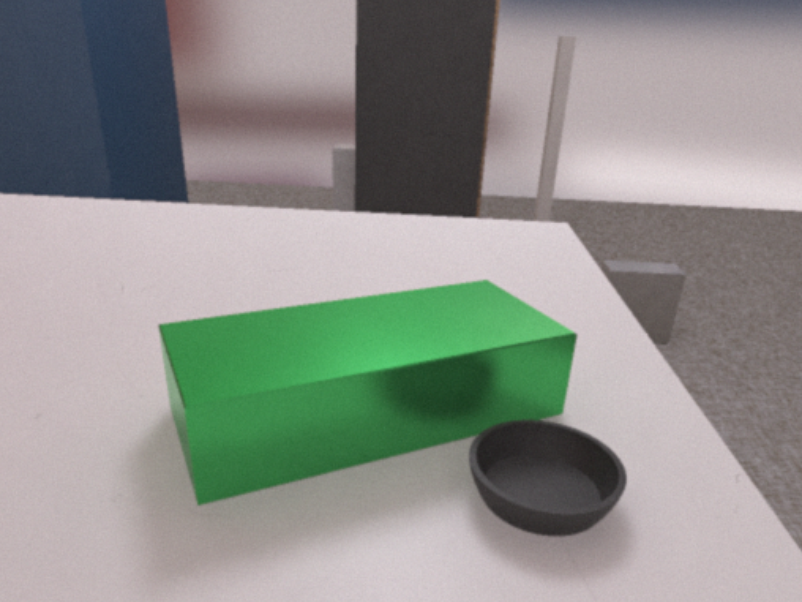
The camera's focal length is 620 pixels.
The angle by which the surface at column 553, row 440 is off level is 71°.
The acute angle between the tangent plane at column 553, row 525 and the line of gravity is 21°.
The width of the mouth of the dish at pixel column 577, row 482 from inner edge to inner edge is 56 mm.
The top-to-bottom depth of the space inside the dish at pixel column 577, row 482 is 14 mm.
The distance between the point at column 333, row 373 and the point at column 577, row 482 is 110 mm.
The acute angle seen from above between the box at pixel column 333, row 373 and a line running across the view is 26°.
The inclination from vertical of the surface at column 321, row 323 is 90°.
